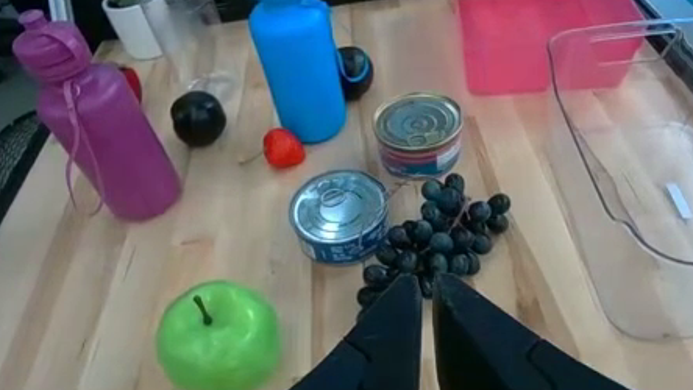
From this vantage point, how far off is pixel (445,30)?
67 cm
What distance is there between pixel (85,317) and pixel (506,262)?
35 cm
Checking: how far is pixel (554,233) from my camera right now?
41 cm
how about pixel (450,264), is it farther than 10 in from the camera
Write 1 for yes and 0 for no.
1
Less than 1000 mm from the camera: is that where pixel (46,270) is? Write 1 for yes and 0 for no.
1
